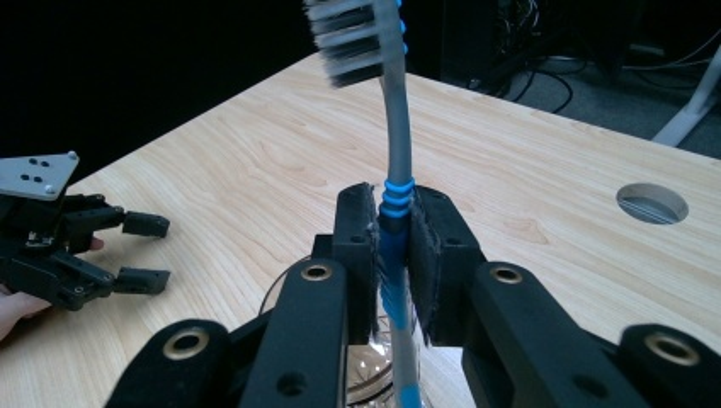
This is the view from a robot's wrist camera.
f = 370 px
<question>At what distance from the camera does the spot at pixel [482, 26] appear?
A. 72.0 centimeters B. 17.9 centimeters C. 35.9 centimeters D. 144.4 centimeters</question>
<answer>D. 144.4 centimeters</answer>
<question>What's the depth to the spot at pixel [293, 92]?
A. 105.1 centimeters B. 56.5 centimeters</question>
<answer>B. 56.5 centimeters</answer>
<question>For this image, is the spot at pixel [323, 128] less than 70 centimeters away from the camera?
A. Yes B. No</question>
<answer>A. Yes</answer>
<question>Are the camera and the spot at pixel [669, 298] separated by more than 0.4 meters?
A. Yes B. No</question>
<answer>B. No</answer>
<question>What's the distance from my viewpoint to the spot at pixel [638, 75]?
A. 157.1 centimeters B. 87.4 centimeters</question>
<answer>A. 157.1 centimeters</answer>
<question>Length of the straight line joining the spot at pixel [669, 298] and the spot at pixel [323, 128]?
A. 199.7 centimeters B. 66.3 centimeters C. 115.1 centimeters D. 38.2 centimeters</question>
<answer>D. 38.2 centimeters</answer>
